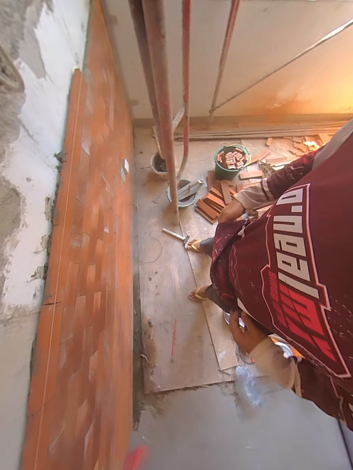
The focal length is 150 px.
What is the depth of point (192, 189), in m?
1.339
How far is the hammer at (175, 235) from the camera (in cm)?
142.8
